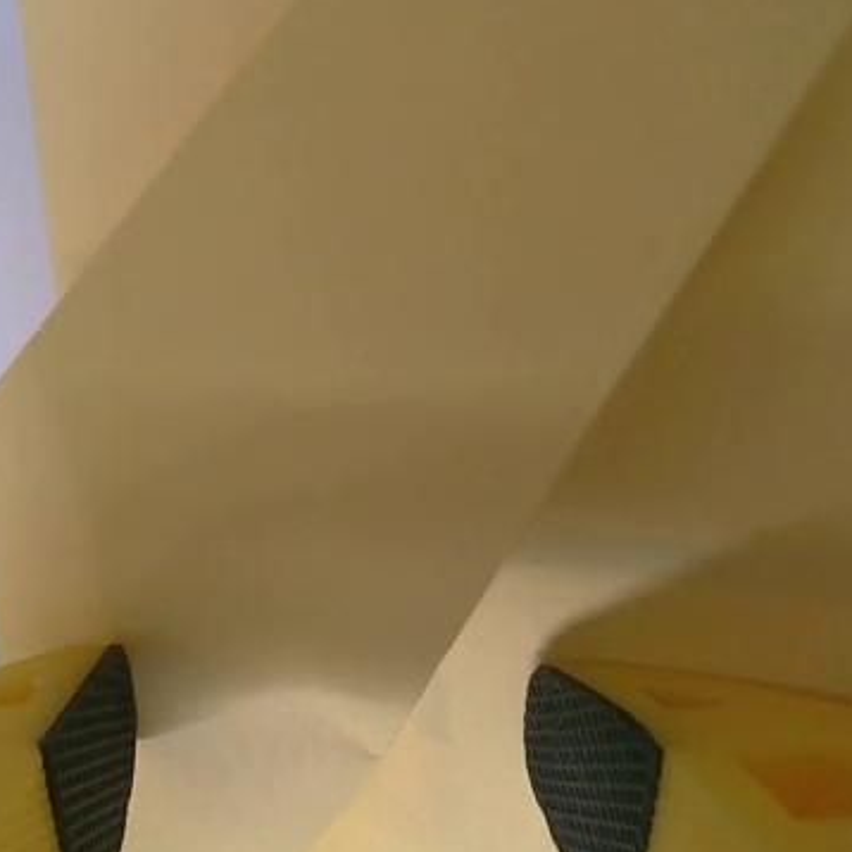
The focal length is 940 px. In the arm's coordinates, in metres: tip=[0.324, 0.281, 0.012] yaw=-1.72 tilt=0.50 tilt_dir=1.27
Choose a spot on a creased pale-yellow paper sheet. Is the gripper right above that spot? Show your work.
Creased pale-yellow paper sheet: pixel (291, 415)
Where the gripper would land: (359, 675)
Gap right in the image ~ -0.006 m
Gap up in the image ~ 0.028 m
Image right, in the arm's axes = (cos(yaw), sin(yaw)) = (cos(-1.72), sin(-1.72)) = (-0.149, -0.989)
Image up, in the arm's axes = (-sin(yaw), cos(yaw)) = (0.989, -0.149)
Move = gap right * image right + gap up * image up = -0.006 * (-0.149, -0.989) + 0.028 * (0.989, -0.149) = (0.029, 0.002) m
Goal = tip + move = (0.324, 0.281) + (0.029, 0.002) = (0.353, 0.283) m
Distance to move = sqrt(0.029**2 + 0.002**2) = 0.029 m
Lined up (within 0.02 m)? 0.029 >= 0.02, so no
